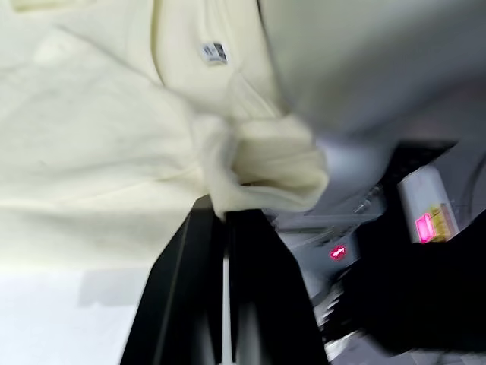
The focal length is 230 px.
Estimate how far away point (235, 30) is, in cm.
15.1
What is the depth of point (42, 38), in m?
0.143
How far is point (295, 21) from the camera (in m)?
0.131
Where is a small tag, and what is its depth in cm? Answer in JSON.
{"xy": [211, 49], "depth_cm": 14.9}
